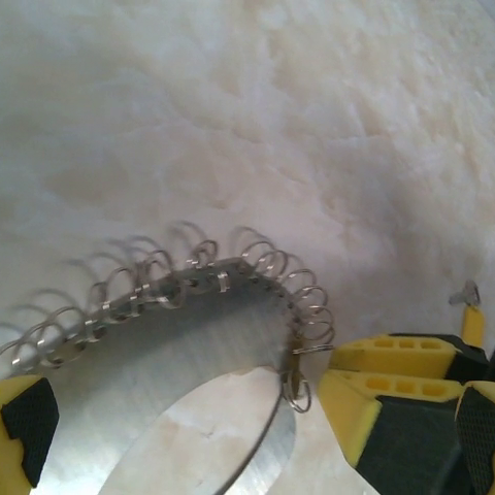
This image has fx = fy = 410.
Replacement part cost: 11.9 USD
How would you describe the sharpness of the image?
Somewhat soft and slightly blurry

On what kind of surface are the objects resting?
A pale, marble-patterned surface

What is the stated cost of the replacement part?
The stated cost of the replacement part is 11.9 USD.

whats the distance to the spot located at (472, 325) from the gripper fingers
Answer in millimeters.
325

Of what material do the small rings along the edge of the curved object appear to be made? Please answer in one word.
Metal

